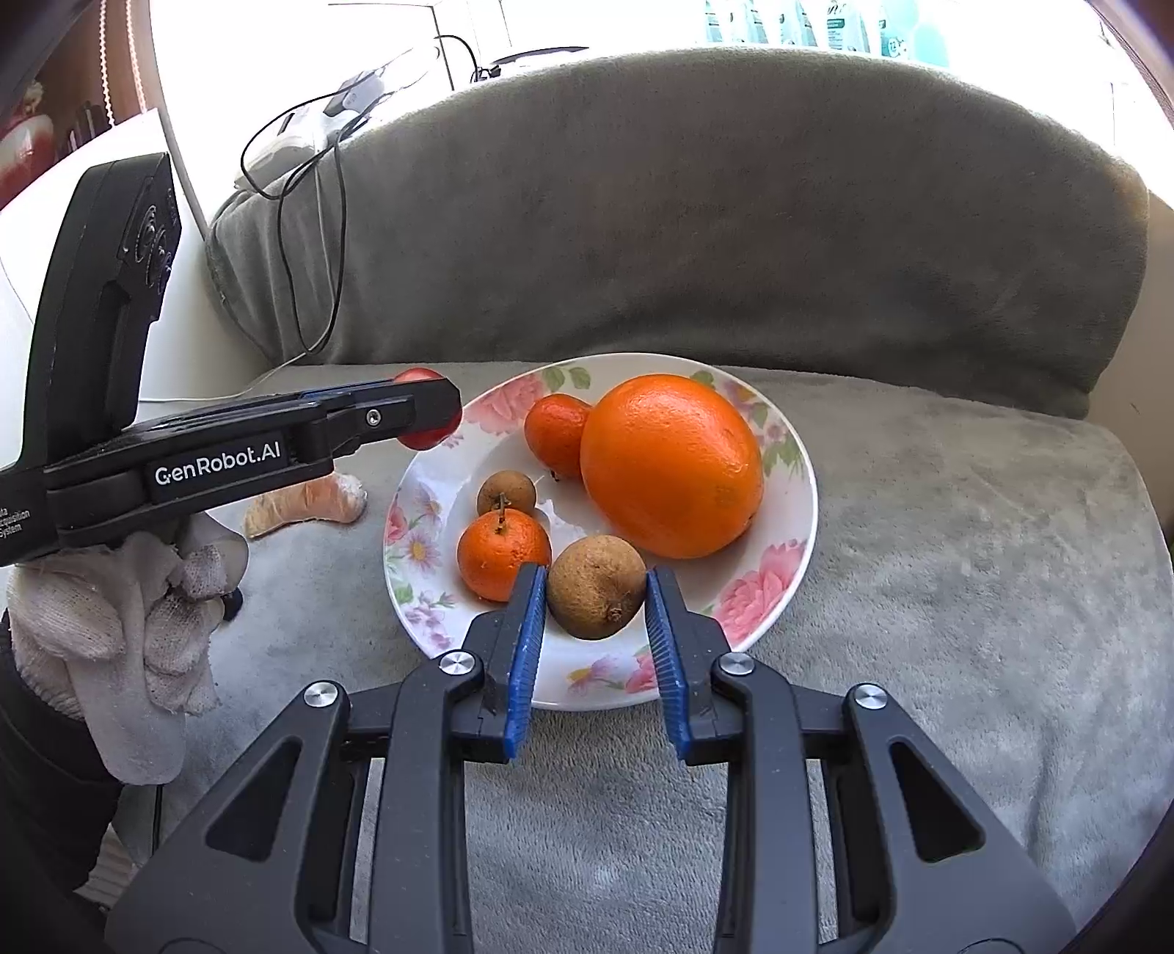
Since the red tomato at pixel 422,442 won't move, the floral plate at pixel 748,581 must go to the left in the image to meet it.
Pushing the brown longan-looking fruit at pixel 596,581 to the red tomato at pixel 422,442 moves it, in depth from the camera, farther
